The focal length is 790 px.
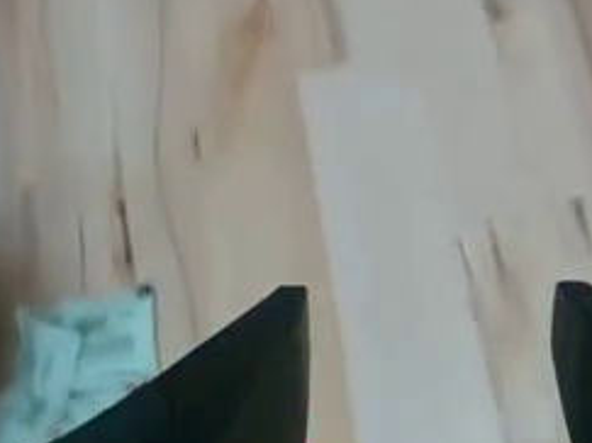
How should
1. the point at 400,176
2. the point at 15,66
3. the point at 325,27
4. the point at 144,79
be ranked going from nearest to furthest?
1. the point at 400,176
2. the point at 325,27
3. the point at 144,79
4. the point at 15,66

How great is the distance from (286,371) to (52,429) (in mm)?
231

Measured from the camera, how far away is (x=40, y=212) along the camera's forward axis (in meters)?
0.32

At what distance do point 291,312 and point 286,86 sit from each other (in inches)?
7.68

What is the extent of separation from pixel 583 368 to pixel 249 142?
0.673ft

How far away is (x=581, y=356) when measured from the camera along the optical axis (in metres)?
0.09

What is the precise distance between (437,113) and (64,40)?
0.572ft

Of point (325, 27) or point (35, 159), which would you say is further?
point (35, 159)

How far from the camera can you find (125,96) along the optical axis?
0.32 meters

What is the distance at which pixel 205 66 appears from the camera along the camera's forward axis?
30.1 cm

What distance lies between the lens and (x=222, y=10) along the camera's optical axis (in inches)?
11.96

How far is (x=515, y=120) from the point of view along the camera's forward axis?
0.782 ft

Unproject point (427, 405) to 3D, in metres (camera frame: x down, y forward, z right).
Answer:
(0.054, 0.232, 0.039)

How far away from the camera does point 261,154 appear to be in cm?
28.0

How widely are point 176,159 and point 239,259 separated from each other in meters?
0.05

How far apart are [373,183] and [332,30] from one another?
61 mm

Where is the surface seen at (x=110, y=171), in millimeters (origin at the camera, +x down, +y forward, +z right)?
(-20, 312, -71)

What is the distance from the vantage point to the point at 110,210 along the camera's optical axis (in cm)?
30.7

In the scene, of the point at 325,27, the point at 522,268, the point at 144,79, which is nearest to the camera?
the point at 522,268

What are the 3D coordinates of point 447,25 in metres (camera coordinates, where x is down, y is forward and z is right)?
(-0.065, 0.257, 0.051)

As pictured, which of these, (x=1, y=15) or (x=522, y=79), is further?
(x=1, y=15)

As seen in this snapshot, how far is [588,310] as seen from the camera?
0.09 meters

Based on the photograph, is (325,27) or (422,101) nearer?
(422,101)
